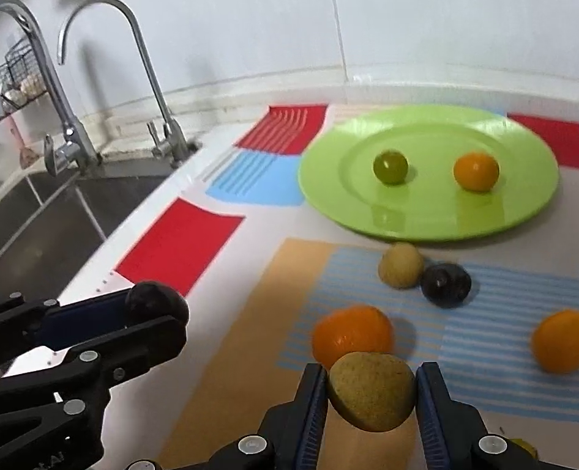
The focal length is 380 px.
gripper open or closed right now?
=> It's closed around a round tan object.
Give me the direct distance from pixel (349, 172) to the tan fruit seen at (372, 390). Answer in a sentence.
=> Taking depth into account, pixel (349, 172) and the tan fruit seen at (372, 390) are 24.4cm apart.
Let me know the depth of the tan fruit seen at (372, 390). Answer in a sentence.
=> The depth at the tan fruit seen at (372, 390) is 9.9cm.
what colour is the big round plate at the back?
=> It's light green.
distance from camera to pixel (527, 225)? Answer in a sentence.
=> The depth of pixel (527, 225) is 22.8cm.
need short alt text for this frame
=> Robot gripper at work on a kitchen counter
